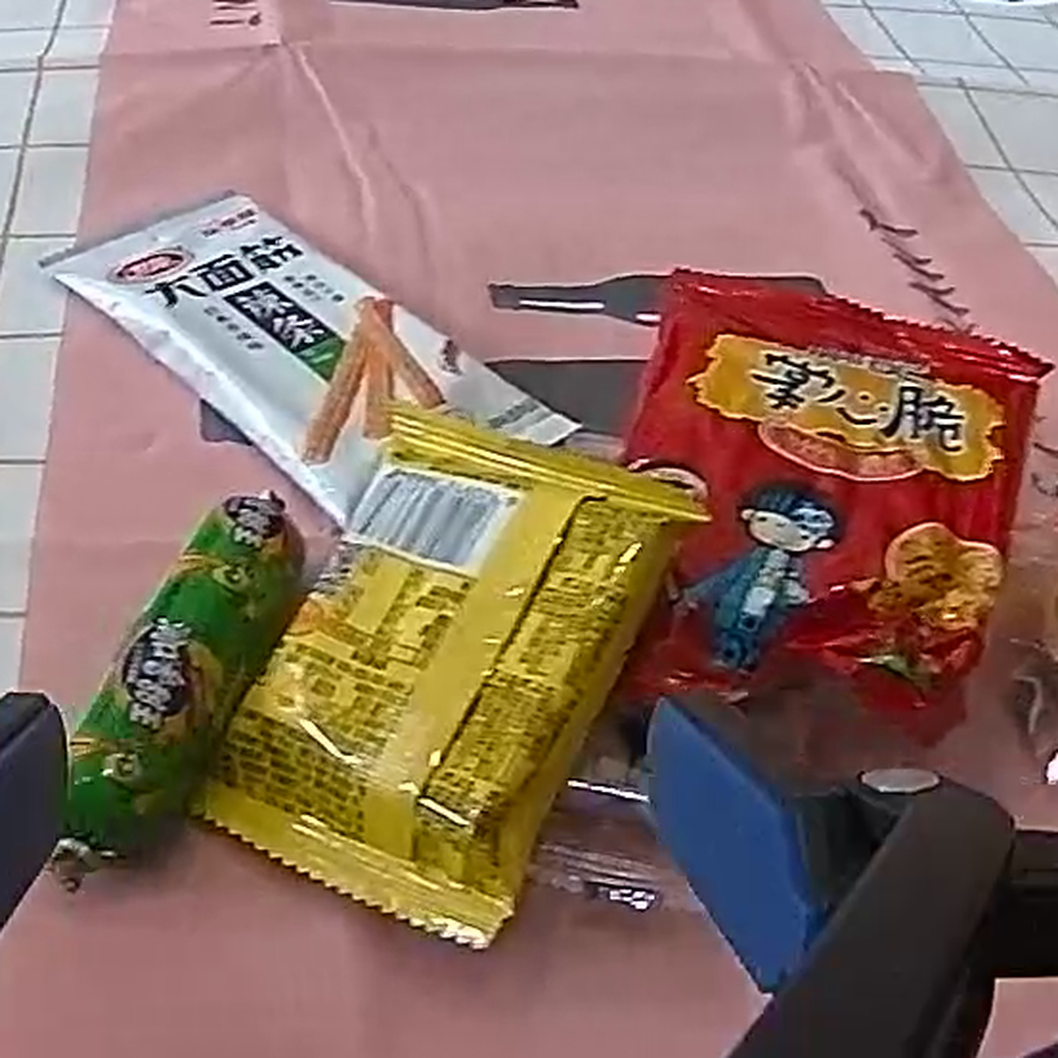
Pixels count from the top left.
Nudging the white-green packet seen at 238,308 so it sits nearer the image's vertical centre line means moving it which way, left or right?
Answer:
right
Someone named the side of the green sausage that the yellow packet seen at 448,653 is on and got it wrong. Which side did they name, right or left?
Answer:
left
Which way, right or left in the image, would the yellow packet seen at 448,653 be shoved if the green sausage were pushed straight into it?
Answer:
right
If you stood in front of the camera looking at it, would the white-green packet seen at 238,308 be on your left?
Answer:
no
